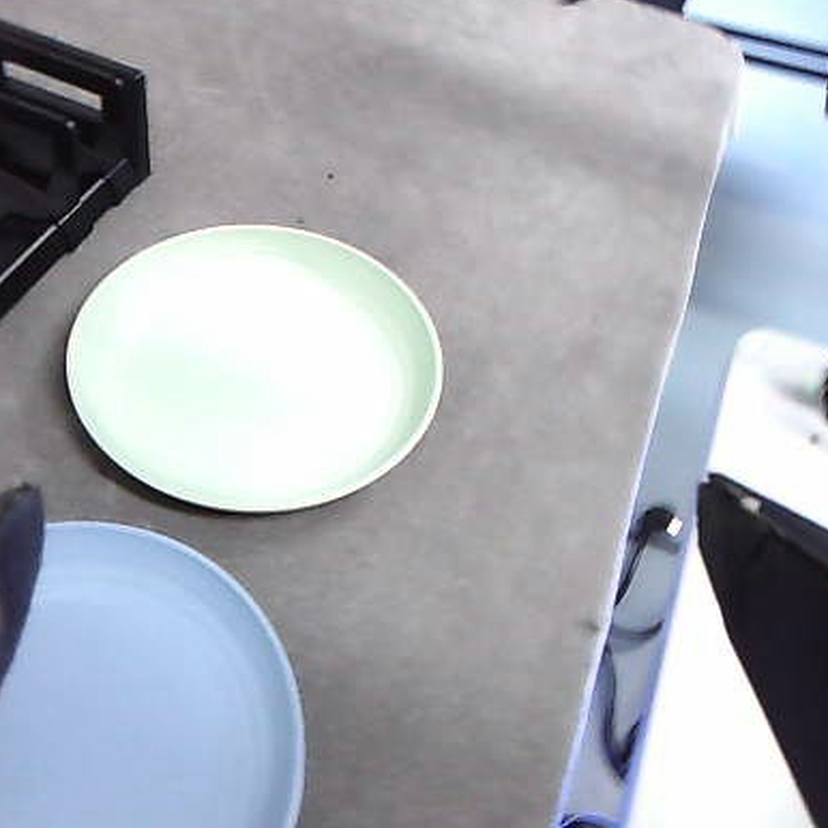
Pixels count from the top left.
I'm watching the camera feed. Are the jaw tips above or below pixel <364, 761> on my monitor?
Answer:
above
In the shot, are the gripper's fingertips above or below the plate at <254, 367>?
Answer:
below
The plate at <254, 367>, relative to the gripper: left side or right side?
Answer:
left
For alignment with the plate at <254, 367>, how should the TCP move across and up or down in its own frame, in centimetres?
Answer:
left 6.6 centimetres, down 14.7 centimetres
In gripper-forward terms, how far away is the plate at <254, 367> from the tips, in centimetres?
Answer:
38.5 centimetres
